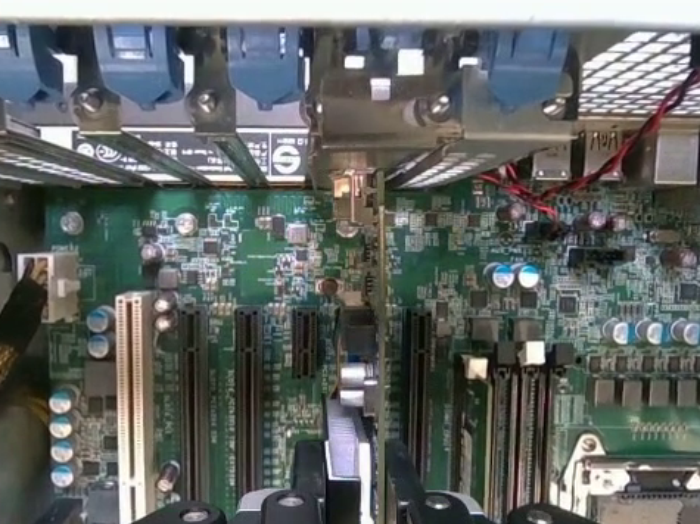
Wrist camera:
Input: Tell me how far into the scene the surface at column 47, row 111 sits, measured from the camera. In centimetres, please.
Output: 10.2 centimetres
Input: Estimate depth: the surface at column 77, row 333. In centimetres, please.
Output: 20.6 centimetres
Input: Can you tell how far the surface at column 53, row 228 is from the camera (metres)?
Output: 0.204 metres
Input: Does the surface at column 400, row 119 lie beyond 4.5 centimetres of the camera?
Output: Yes
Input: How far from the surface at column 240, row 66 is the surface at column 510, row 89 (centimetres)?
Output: 4.3 centimetres
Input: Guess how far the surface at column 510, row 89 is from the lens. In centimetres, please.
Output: 9.6 centimetres
